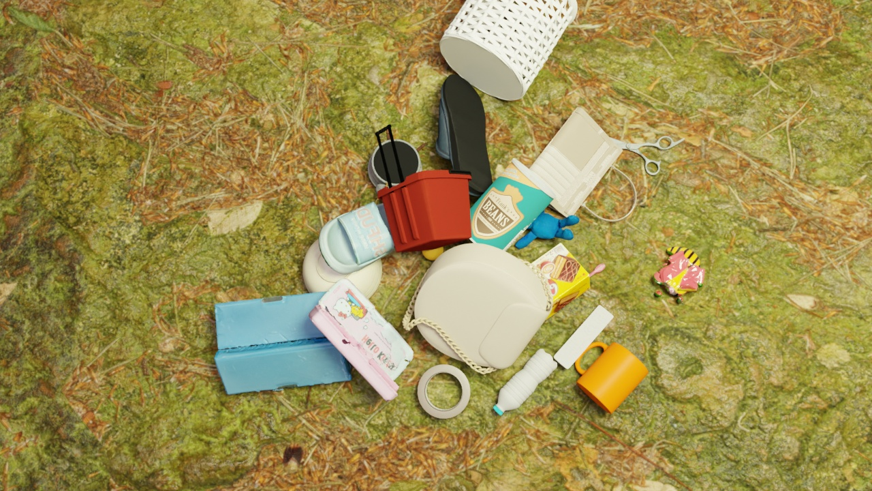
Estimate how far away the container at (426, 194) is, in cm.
105.6
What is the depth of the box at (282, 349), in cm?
111.0
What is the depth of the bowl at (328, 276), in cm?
114.7
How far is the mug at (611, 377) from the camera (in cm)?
108.9
